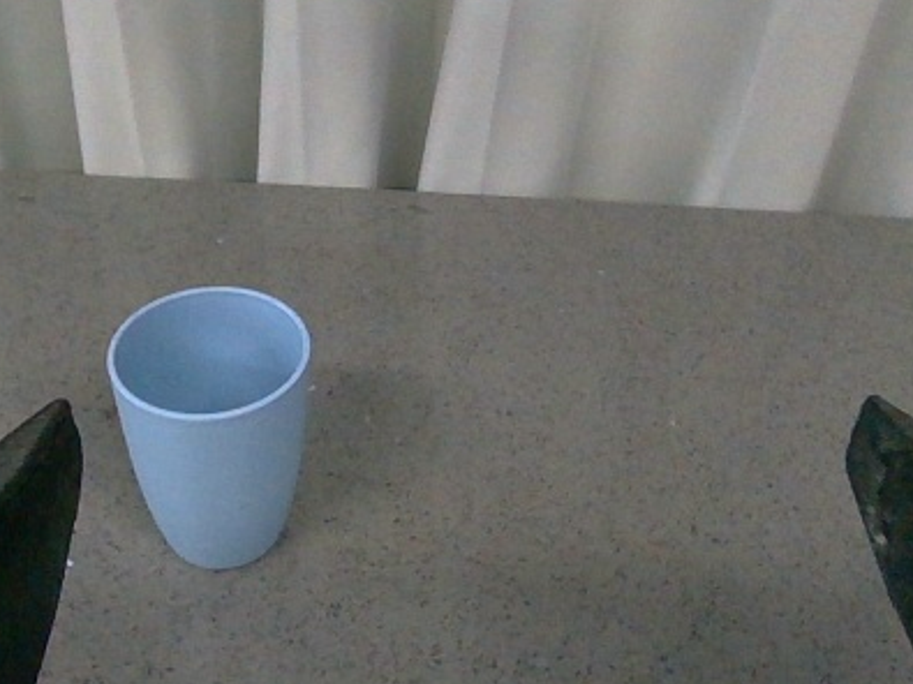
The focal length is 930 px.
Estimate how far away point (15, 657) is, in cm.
8.5
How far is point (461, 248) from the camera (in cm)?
62.2
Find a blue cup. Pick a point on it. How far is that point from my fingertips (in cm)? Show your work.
Where the fingertips would meet: at (449, 432), depth ≈ 10.2 cm
Blue cup: at (209, 363), depth ≈ 40.9 cm
Ahead = object depth − fingertip depth = 40.9 − 10.2 = 30.7 cm
Right of the fingertips ≈ -8.0 cm
Down from the fingertips ≈ 3.4 cm
Distance = √(ahead² + right² + down²) = √(30.7² + (-8.0)² + 3.4²) = 31.9 cm
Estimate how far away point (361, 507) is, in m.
0.43
